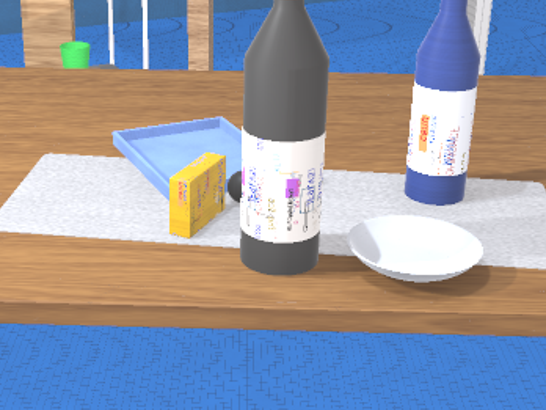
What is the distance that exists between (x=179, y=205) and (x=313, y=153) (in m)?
0.192

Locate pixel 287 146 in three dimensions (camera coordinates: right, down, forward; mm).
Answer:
(15, -60, 1023)

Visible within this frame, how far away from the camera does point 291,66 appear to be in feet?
3.245

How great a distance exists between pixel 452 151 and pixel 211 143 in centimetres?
36.8

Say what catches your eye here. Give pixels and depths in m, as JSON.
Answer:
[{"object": "bottle", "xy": [444, 96], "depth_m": 1.212}, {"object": "bowl", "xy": [414, 247], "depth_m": 1.150}, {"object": "box", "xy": [196, 195], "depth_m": 1.152}]

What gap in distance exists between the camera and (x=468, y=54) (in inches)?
47.19

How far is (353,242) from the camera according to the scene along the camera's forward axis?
3.667 feet

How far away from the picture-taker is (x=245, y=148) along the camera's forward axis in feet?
3.450

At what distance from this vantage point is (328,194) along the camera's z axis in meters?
1.292

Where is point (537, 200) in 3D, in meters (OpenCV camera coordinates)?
(0.337, -0.006, 1.296)

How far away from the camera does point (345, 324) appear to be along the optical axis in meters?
1.035

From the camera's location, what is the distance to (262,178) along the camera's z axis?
1.043m

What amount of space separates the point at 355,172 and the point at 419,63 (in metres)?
0.202

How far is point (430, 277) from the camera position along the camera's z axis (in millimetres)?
1045

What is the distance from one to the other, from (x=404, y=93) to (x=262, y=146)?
2.349 feet
